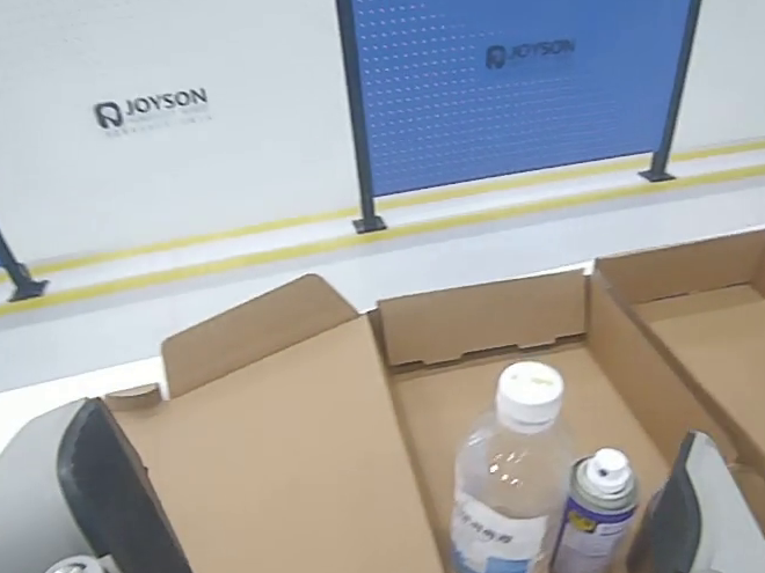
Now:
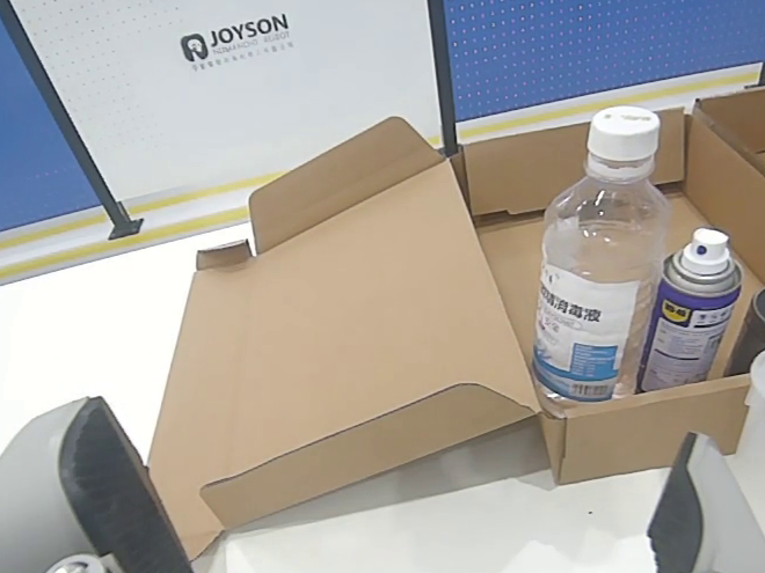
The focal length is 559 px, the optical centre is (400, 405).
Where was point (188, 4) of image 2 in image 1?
[103, 71]
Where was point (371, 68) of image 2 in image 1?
[291, 143]
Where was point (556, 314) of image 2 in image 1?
[471, 531]
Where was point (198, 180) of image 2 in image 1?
[111, 243]
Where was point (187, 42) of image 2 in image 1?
[100, 109]
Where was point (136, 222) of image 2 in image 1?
[39, 284]
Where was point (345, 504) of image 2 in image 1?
out of view
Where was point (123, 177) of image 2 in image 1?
[26, 239]
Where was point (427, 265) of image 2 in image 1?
[344, 442]
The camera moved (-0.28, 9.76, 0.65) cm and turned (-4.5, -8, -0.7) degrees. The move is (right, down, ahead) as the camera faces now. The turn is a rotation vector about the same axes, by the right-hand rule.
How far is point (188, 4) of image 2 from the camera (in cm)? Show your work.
Match in image 1: (103, 71)
Lens distortion: too large to triangulate
Depth by eye ≈ 192.7 cm
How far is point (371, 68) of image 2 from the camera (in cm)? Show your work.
Match in image 1: (291, 143)
Lens distortion: too large to triangulate
Depth by eye ≈ 216.9 cm
